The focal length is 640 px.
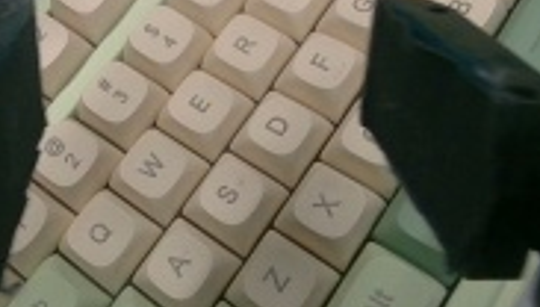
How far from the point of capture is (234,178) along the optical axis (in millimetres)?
145

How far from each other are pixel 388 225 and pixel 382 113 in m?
0.039

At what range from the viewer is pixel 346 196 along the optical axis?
0.460 feet

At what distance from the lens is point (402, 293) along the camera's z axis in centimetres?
13.4

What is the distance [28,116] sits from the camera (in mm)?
96

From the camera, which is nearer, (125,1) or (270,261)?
(270,261)

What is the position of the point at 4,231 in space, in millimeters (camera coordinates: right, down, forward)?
(-37, 11, 85)

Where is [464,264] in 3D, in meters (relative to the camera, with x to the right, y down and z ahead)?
(0.025, 0.014, 0.091)

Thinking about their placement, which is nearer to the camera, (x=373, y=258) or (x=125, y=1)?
(x=373, y=258)

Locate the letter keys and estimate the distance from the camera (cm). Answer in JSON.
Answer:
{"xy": [284, 25], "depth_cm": 16.0}

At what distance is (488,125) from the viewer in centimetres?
8.3

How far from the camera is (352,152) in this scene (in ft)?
0.471

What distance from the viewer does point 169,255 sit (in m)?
0.140

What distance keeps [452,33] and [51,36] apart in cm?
10.3

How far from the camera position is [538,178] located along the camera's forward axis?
86mm

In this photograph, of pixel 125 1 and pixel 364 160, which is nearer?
pixel 364 160

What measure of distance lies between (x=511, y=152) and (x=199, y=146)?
8.2cm
